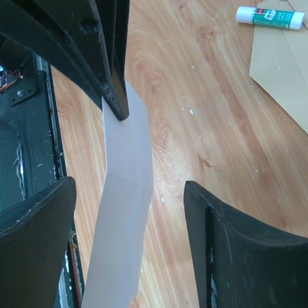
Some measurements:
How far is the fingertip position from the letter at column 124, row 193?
2.8 cm

